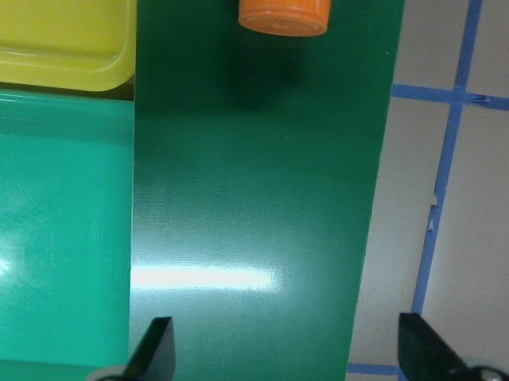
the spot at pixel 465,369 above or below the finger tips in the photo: below
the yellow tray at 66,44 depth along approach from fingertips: 13 cm
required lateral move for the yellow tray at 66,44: left
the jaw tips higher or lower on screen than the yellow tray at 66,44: lower
